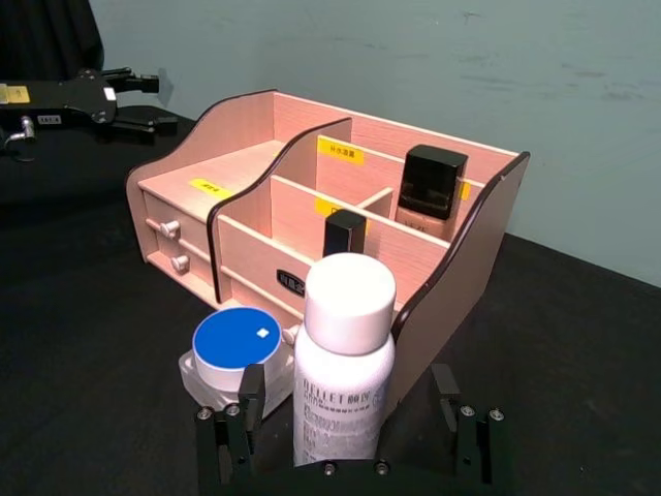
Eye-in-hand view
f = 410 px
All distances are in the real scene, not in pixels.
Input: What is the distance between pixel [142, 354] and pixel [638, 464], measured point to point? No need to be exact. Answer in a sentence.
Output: They're about 34 cm apart.
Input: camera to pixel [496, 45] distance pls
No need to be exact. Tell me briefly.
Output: Somewhere near 43 cm.
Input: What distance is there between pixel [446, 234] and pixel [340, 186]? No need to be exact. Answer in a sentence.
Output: I get 12 cm.
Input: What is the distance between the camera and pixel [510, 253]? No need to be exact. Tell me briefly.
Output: About 44 cm from the camera.
